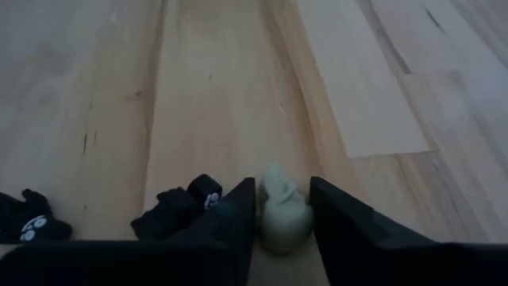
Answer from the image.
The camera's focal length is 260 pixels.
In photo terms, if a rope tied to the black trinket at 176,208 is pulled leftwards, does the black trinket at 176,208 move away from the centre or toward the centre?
Away from the centre
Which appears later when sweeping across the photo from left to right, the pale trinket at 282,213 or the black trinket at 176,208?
The pale trinket
